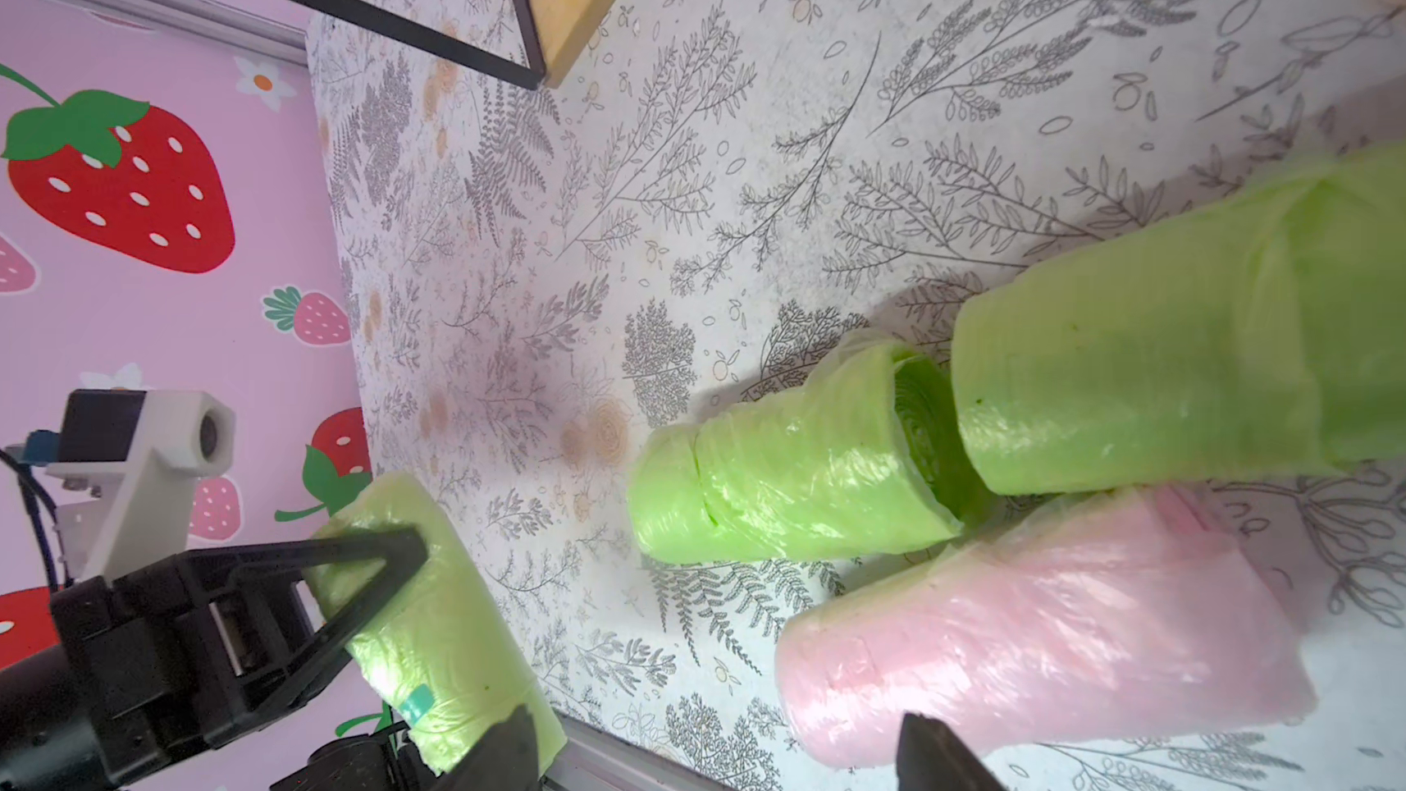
Determine the length of the pink roll. Use cm.
Answer: 13.6 cm
Work out how far the pink roll is from the camera's viewpoint. Use cm.
Answer: 13.4 cm
